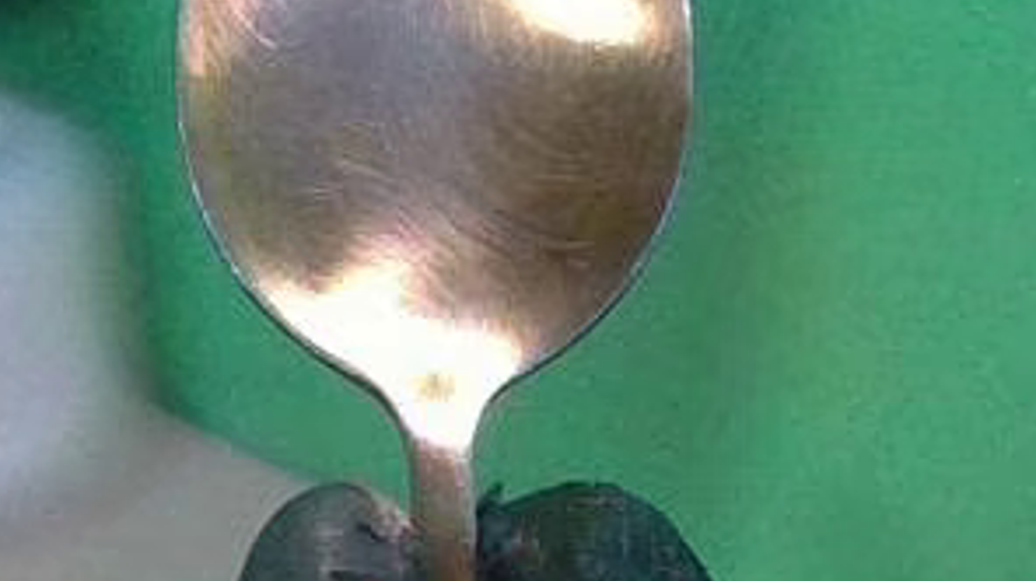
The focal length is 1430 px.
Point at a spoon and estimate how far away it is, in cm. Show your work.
Pixel: (432, 5)
Opposite edges: (190, 162), (677, 162)
Size in pixels = 677 - 190 = 487 px
Real size ~ 3.9 cm
Distance from the camera = focal length * real size / size in pixels = 1430 * 3.9 / 487 = 11.5 cm
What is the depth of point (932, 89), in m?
0.218
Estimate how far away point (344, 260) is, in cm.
11.4
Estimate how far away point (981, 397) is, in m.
0.232
